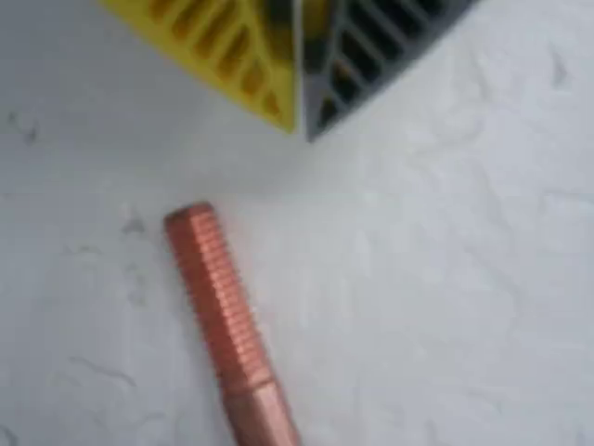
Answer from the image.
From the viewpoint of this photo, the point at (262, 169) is 147 mm away.
